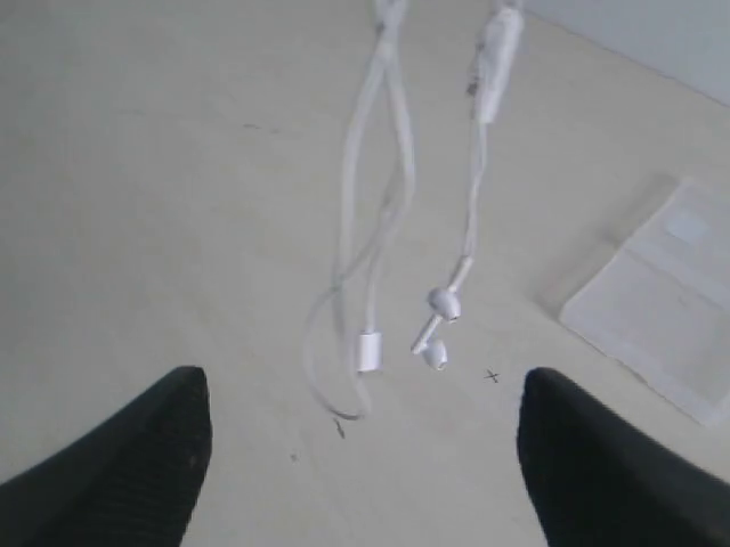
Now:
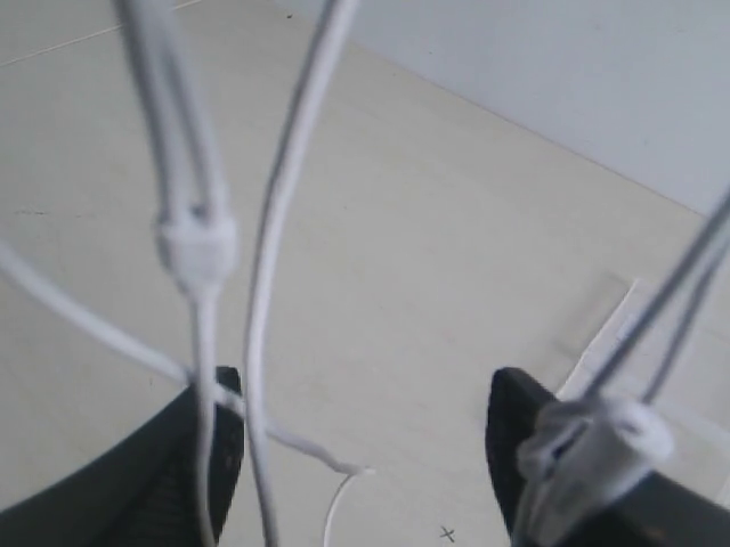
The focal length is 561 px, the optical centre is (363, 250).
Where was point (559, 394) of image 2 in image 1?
[602, 274]
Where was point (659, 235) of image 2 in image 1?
[716, 141]
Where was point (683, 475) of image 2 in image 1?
[714, 344]
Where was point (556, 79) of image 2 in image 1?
out of view
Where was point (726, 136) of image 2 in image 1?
out of view
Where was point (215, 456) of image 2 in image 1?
on the gripper
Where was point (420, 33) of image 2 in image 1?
out of view
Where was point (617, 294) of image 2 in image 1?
[667, 192]
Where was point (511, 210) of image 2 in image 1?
[569, 117]
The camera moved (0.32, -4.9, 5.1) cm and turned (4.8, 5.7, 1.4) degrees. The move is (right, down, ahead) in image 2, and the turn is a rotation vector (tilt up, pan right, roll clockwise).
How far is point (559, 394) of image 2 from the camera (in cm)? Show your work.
Same point in image 1: (602, 274)
Lens distortion: small
With the camera's turn undone = (602, 274) rotated by (-4.8, -5.7, -1.4) degrees = (541, 315)
Parallax in y = 315 - 394 = -79 px
Pixels from centre = 315 - 250 = 65 px
Depth = (focal length · move down - pixels from centre · move ahead) / parallax = (561 · (-4.9) - 65 · 5.1) / (-79) = (-2748.9 - 331.5) / (-79) = -3080.4 / (-79) = 39.0 cm
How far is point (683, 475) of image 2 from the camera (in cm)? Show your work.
Same point in image 1: (714, 344)
Lens distortion: small
With the camera's turn undone = (714, 344) rotated by (-4.8, -5.7, -1.4) degrees = (648, 379)
Parallax in y = 379 - 475 = -96 px
Pixels from centre = 379 - 250 = 129 px
Depth = (focal length · move down - pixels from centre · move ahead) / parallax = (561 · (-4.9) - 129 · 5.1) / (-96) = (-2748.9 - 657.9) / (-96) = -3406.8 / (-96) = 35.5 cm
